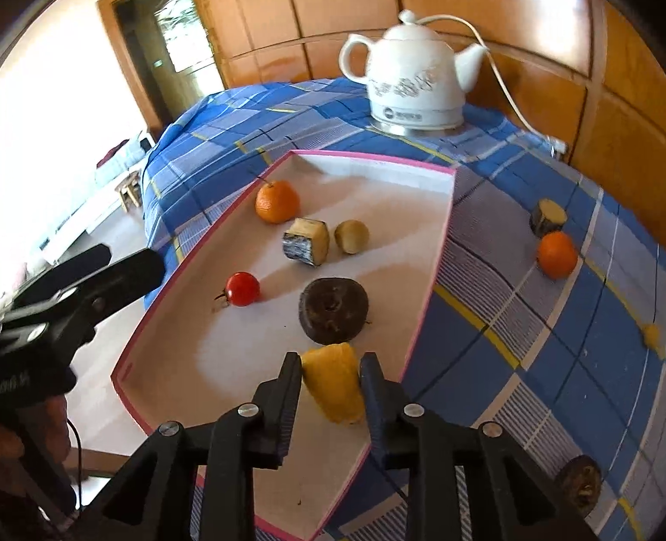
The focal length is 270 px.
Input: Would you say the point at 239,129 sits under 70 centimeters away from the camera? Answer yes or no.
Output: yes
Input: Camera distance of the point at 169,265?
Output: about 25.3 centimeters
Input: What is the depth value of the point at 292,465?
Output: about 12.1 centimeters
